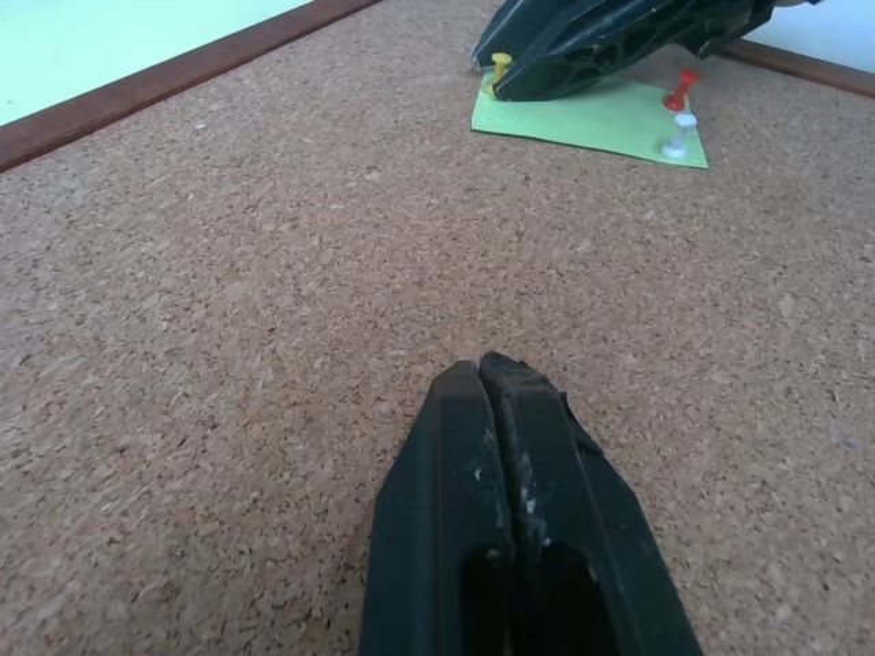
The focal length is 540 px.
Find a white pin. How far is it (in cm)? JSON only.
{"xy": [676, 149], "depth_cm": 16.1}
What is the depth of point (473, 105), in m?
0.175
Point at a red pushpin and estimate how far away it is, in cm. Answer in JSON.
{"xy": [676, 101], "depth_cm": 18.0}
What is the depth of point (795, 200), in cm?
15.2
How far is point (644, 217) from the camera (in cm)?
14.2
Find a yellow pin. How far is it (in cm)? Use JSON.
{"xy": [502, 60], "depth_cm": 17.5}
